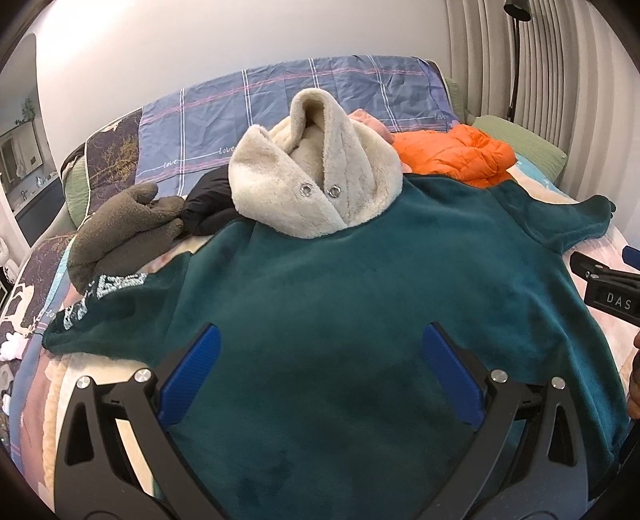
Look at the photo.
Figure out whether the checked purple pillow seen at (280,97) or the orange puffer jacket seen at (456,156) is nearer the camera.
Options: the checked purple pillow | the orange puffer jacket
the orange puffer jacket
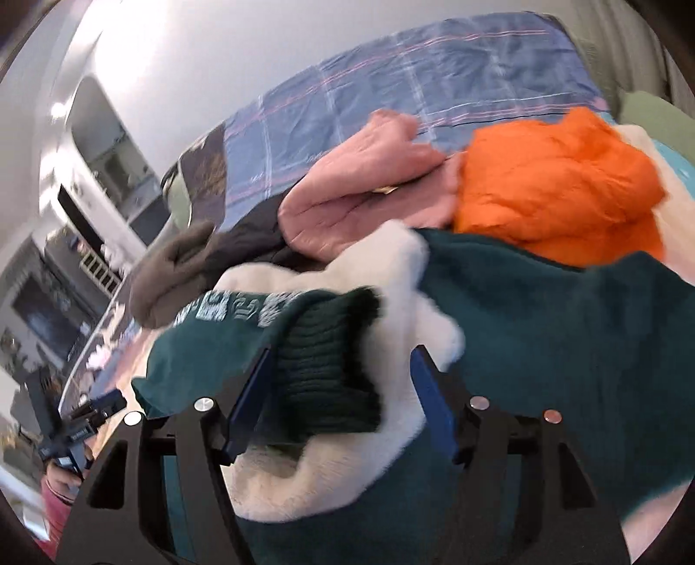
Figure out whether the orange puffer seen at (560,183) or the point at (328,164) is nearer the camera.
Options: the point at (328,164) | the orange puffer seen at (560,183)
the orange puffer seen at (560,183)
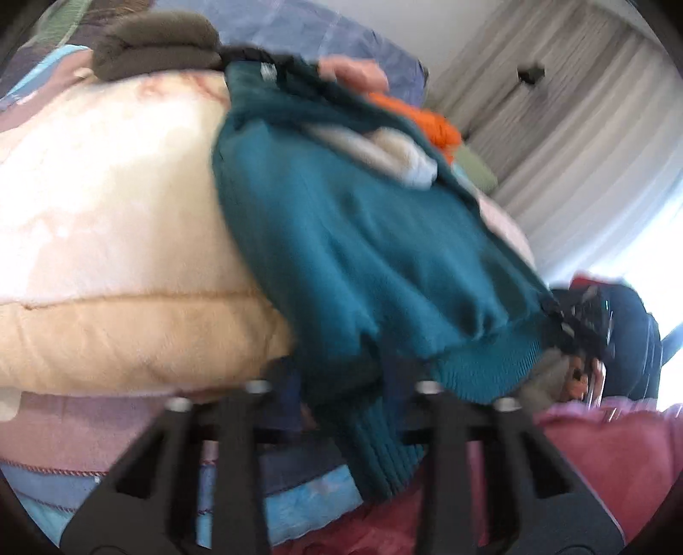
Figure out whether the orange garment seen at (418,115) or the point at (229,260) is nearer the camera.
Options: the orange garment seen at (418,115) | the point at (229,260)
the point at (229,260)
